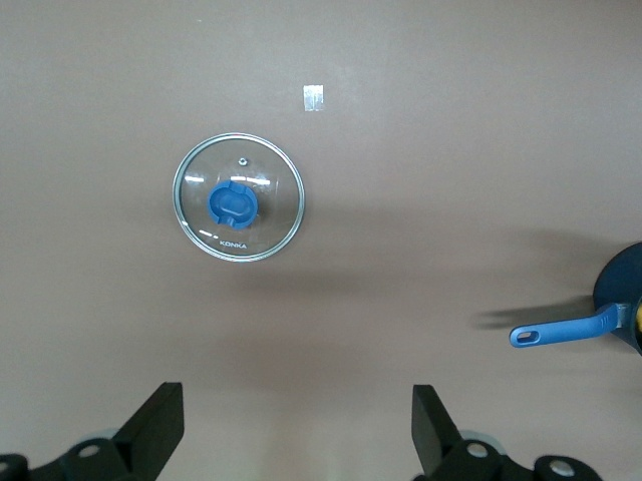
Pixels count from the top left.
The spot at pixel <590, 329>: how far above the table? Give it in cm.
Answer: Its height is 9.7 centimeters.
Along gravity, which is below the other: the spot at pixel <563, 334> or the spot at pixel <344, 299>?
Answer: It's the spot at pixel <344, 299>.
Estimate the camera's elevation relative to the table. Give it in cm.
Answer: The camera is at 52.4 centimeters.
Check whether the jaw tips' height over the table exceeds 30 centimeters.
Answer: Yes
